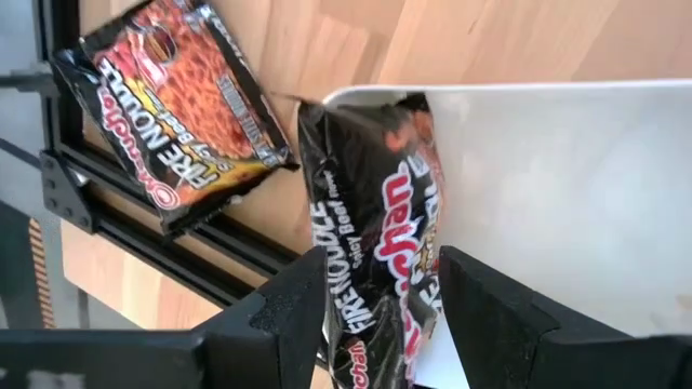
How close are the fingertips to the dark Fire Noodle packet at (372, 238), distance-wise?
1.2 cm
